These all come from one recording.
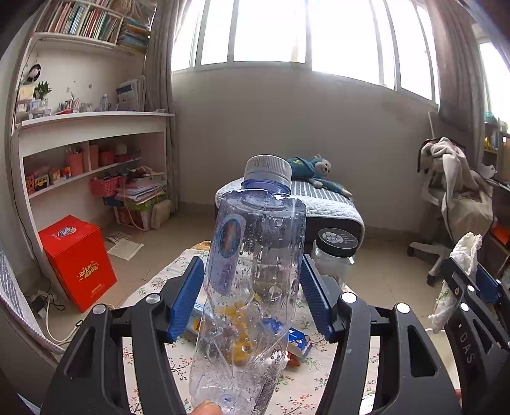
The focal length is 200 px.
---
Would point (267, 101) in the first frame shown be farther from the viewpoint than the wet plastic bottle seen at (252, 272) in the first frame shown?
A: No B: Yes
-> B
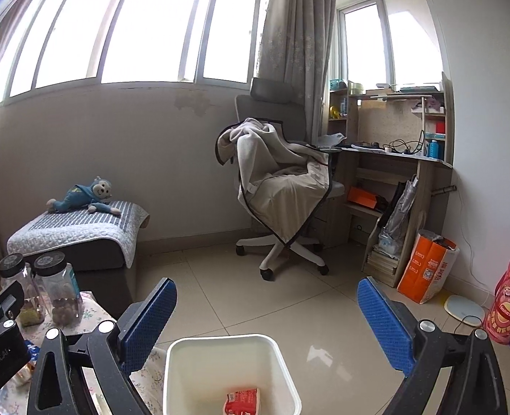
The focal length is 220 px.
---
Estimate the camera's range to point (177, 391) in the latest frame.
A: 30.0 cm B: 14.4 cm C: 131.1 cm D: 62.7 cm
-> A
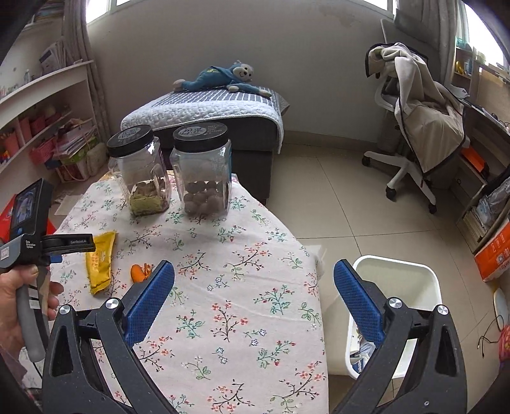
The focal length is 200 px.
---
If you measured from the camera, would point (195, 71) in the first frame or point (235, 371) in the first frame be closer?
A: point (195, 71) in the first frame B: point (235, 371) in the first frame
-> B
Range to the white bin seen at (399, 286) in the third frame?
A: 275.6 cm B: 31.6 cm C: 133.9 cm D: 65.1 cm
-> B
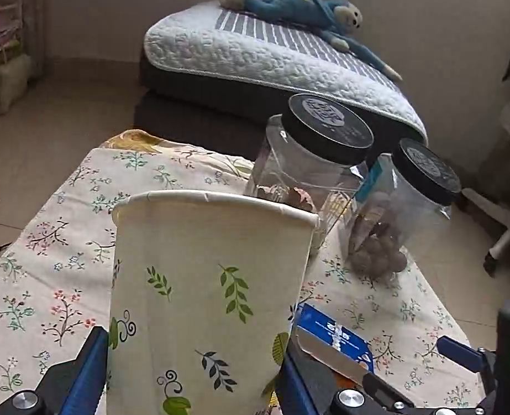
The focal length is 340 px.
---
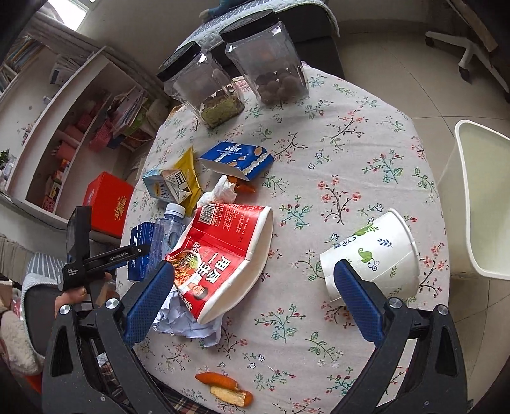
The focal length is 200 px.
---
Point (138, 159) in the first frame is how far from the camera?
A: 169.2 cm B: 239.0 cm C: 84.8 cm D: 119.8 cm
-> D
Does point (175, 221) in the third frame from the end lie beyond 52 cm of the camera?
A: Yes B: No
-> B
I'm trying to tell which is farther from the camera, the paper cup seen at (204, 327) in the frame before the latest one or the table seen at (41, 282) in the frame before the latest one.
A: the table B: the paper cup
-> A
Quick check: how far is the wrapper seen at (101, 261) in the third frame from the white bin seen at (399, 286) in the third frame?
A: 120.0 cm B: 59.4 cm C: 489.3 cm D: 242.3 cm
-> B
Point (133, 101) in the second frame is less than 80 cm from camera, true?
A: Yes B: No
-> B
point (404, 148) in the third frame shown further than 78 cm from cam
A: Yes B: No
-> A
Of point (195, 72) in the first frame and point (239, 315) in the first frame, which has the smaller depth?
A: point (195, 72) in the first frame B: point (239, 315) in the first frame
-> B
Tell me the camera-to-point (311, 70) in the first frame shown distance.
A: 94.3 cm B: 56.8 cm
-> A
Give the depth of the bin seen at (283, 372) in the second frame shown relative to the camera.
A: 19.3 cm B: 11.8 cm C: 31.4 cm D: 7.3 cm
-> C
